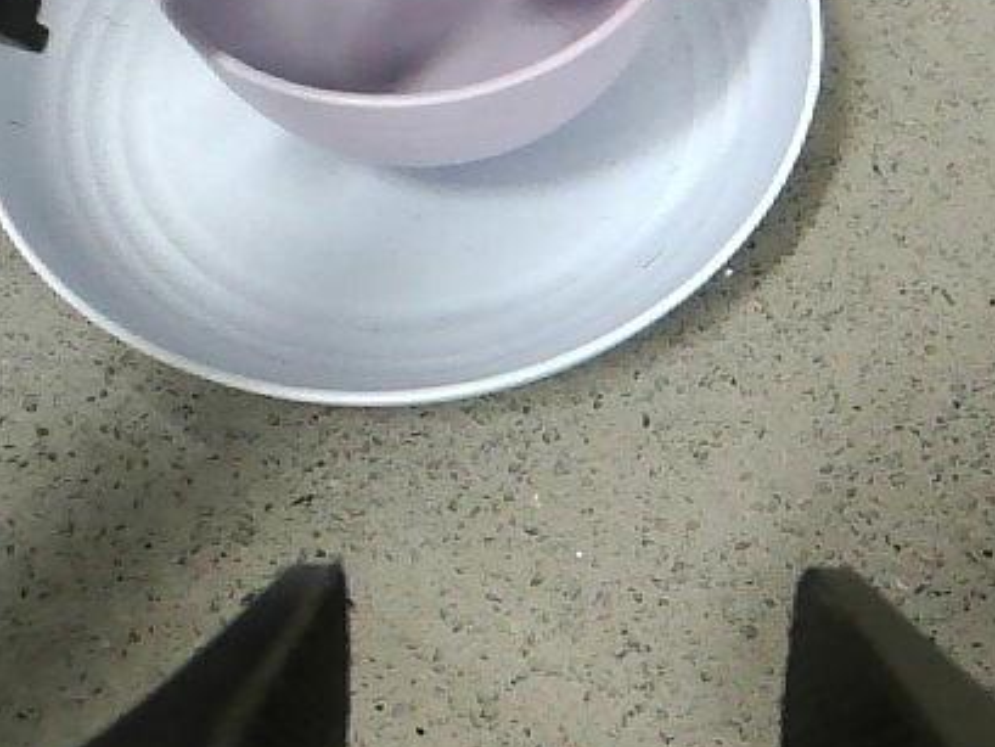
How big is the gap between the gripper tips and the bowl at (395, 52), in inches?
From the fingertips, the distance to the bowl at (395, 52) comes to 9.6 inches.
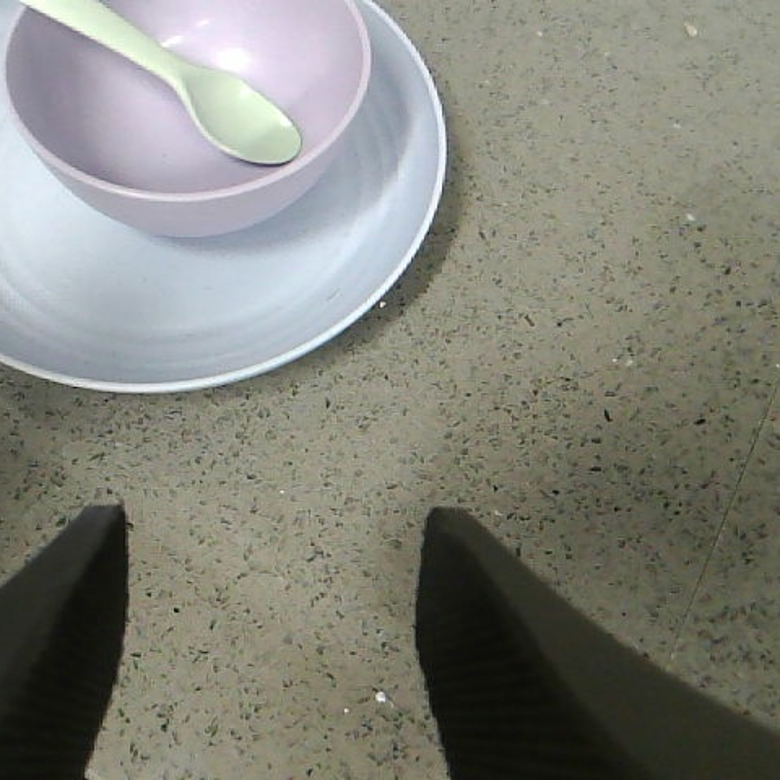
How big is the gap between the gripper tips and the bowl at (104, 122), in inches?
From the fingertips, the distance to the bowl at (104, 122) comes to 10.1 inches.
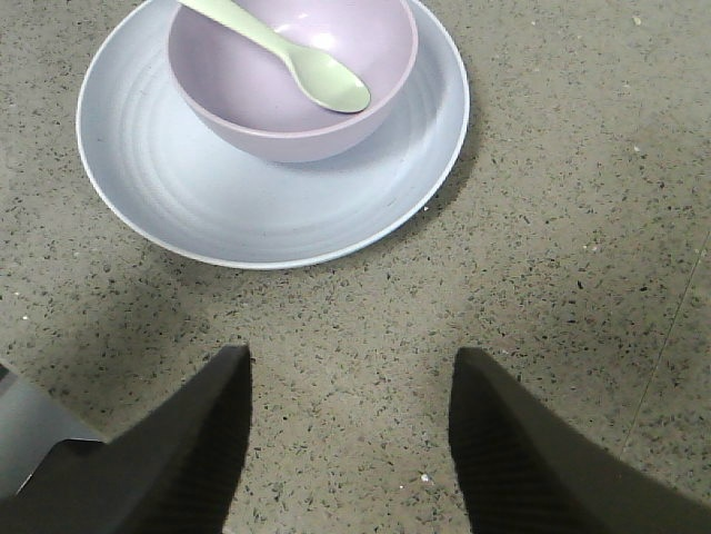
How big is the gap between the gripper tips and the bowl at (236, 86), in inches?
From the fingertips, the distance to the bowl at (236, 86) comes to 10.1 inches.
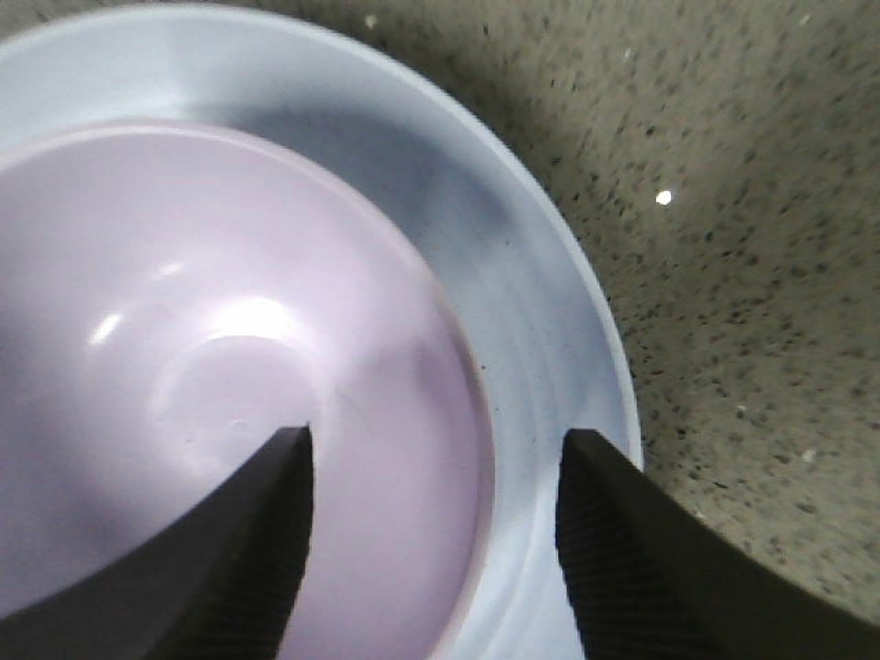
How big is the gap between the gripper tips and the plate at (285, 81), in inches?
From the fingertips, the distance to the plate at (285, 81) comes to 4.2 inches.
